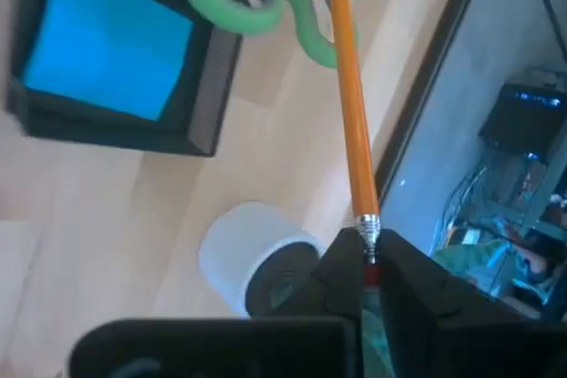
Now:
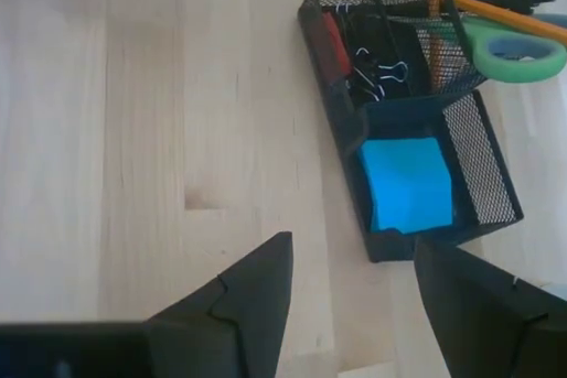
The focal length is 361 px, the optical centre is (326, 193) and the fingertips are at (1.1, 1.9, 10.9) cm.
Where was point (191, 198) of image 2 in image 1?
out of view
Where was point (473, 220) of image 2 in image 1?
[184, 133]
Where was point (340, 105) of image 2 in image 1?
out of view
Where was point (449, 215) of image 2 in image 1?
[159, 112]
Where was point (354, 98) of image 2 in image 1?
out of view
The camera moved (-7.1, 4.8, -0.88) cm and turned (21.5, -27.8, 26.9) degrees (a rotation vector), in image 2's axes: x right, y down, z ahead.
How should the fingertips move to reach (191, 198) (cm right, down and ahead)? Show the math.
Match in image 1: out of view, so can't triangulate
Depth: about 23.2 cm
Right of the camera = (x - centre x) * depth / focal length = (191 - 326) * 23.2 / 361 = -8.7 cm
Down from the camera = (y - centre y) * depth / focal length = (198 - 193) * 23.2 / 361 = 0.3 cm
Offset = (right, down, depth) - fingertips = (-8.7, 0.3, 23.2) - (1.1, 1.9, 10.9) = (-9.8, -1.6, 12.3) cm
Would the fingertips close on that exact spot? no
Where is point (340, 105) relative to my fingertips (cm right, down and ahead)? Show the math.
Match in image 1: out of view, so can't triangulate
Depth: about 26.2 cm
Right of the camera = (x - centre x) * depth / focal length = (340 - 326) * 26.2 / 361 = 1.0 cm
Down from the camera = (y - centre y) * depth / focal length = (105 - 193) * 26.2 / 361 = -6.4 cm
Offset = (right, down, depth) - fingertips = (1.0, -6.4, 26.2) - (1.1, 1.9, 10.9) = (-0.1, -8.3, 15.3) cm
Would the fingertips close on that exact spot? no
